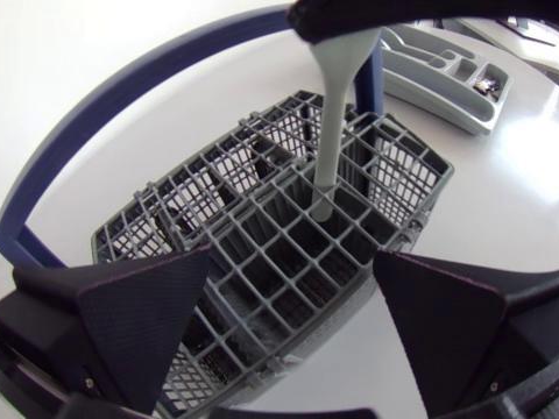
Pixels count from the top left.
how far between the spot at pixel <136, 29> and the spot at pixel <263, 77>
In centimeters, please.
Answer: approx. 30.4 centimeters
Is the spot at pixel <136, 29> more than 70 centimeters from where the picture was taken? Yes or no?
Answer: no
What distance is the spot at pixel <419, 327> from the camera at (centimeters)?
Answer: approx. 7.0 centimeters
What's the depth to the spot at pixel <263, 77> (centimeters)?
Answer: approx. 50.1 centimeters
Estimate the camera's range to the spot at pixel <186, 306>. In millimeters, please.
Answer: approx. 82 millimeters
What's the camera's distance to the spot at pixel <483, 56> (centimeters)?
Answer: approx. 45.8 centimeters
